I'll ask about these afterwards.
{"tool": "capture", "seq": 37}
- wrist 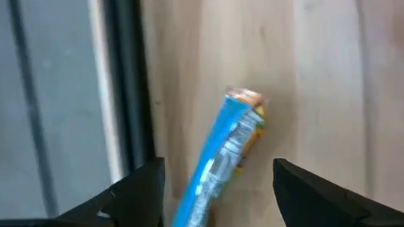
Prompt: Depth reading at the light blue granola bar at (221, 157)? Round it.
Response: 14 cm.

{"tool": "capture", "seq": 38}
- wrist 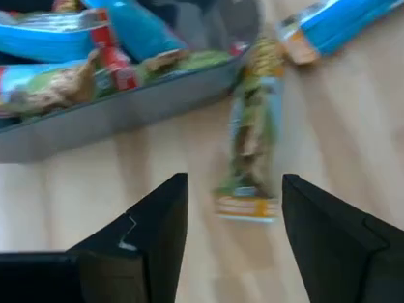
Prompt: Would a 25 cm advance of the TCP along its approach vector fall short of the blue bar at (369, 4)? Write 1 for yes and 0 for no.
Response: 0

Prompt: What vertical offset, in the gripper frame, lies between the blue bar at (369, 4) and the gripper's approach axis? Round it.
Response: Up by 6 cm.

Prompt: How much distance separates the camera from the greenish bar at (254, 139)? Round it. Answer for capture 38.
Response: 18 cm.

